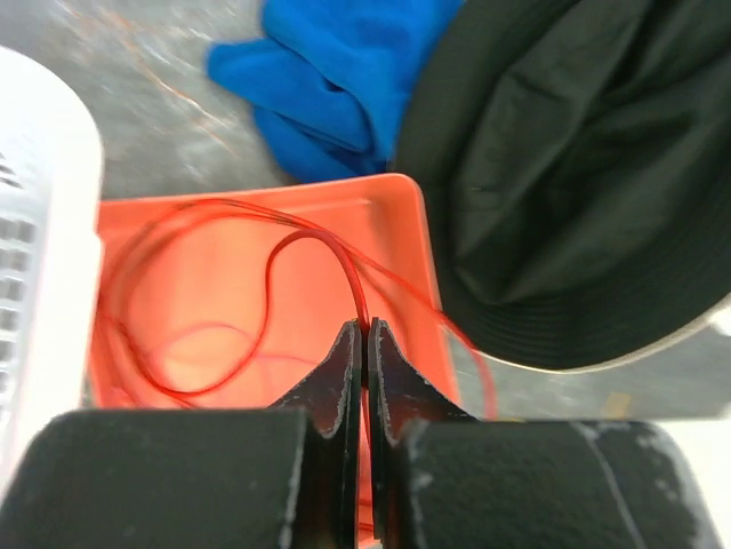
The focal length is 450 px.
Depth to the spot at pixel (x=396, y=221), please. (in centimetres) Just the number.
28.5
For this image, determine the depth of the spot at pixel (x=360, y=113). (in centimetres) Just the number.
27.1
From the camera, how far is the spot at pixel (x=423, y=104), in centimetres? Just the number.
29.2
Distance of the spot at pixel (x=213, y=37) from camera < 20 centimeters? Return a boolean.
False
